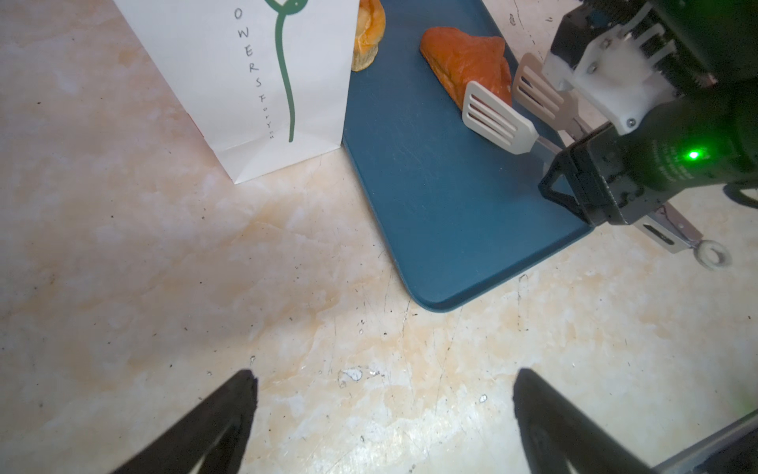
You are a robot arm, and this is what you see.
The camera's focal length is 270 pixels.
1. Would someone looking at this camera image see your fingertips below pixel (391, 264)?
yes
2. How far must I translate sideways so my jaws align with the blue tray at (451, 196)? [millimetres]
77 to the right
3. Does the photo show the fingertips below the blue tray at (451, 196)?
yes
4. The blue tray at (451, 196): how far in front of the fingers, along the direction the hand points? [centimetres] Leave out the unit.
21.8
